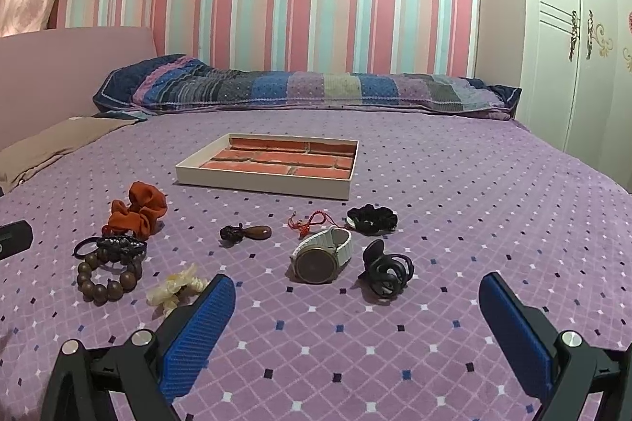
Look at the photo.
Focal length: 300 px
**With only the camera's flash as light, would the white wardrobe @ (x=573, y=28) receive less flash light than the white-strapped watch @ (x=318, y=259)?**
yes

**To widen the gap between the white wardrobe @ (x=573, y=28) and the white-strapped watch @ (x=318, y=259) by nudging only the white-strapped watch @ (x=318, y=259), which side of the white-strapped watch @ (x=318, y=259) do you touch, left or right, in the camera's view?**
right

**After mirroring the image left-to-right, would the white-strapped watch @ (x=318, y=259) sit to the right or left of the white wardrobe @ (x=573, y=28)?**
right

**Scanning this photo from top to bottom, which do you reach first, the white wardrobe @ (x=573, y=28) or the black scrunchie @ (x=368, y=220)?**
the white wardrobe

